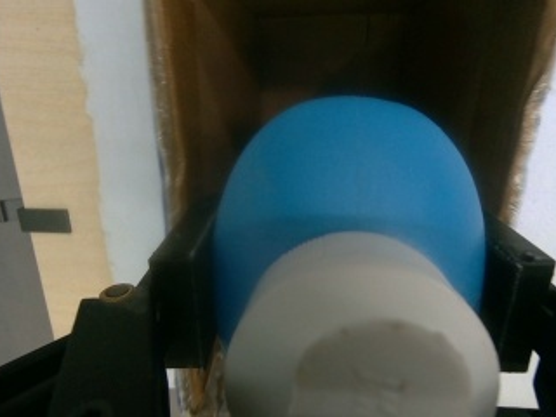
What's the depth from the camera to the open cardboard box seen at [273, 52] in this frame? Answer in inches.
9.8 in, roughly.
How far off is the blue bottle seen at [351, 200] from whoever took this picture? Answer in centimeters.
The camera is 7.2 cm from the blue bottle seen at [351, 200].
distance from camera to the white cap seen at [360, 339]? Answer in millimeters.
Estimated at 50 mm.
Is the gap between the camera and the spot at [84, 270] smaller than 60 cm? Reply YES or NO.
YES
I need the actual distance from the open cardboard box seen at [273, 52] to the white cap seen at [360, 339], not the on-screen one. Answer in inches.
Looks like 9.1 in.
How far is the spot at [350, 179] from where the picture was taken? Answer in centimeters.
The spot at [350, 179] sits about 7.4 cm away.
